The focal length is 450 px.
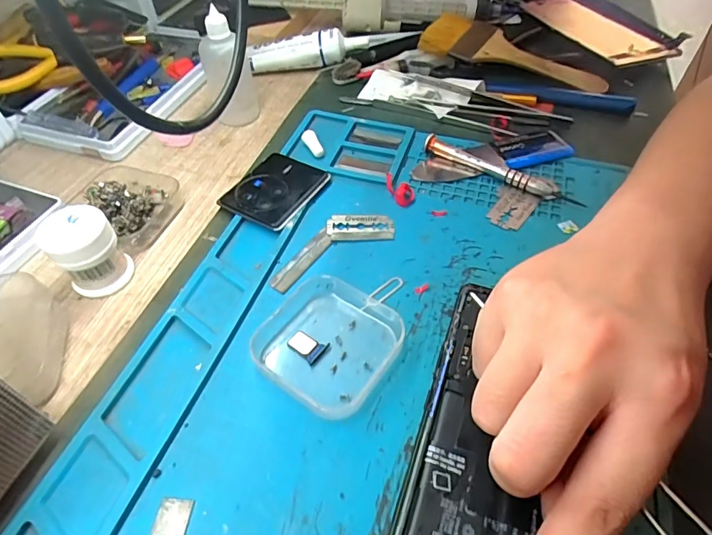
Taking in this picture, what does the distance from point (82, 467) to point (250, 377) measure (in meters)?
0.077

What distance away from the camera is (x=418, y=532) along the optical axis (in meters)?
0.170

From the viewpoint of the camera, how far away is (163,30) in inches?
17.84

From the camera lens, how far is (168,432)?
20.3cm

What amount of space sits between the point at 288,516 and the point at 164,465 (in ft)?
0.194

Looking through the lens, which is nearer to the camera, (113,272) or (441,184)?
(113,272)

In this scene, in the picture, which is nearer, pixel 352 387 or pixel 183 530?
pixel 183 530

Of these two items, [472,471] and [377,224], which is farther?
[377,224]

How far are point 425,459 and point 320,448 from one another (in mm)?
46

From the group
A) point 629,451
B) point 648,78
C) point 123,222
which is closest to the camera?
point 629,451

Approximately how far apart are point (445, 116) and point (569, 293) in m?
0.231

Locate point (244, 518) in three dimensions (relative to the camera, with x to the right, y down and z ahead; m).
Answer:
(-0.045, 0.102, 0.182)

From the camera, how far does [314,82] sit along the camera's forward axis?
1.314 ft

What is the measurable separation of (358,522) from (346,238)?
0.156 metres

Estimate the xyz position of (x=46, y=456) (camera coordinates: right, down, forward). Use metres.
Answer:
(-0.138, 0.084, 0.200)

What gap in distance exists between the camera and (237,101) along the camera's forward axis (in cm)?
36.2

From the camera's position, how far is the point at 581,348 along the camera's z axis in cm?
15.0

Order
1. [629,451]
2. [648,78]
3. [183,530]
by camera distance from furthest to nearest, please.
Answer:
[648,78], [183,530], [629,451]

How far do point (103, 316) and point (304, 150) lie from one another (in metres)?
0.176

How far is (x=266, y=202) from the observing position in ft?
0.956

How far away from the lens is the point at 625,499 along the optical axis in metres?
0.141

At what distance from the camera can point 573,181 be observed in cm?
30.9

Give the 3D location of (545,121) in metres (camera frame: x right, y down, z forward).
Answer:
(0.149, -0.114, 0.351)
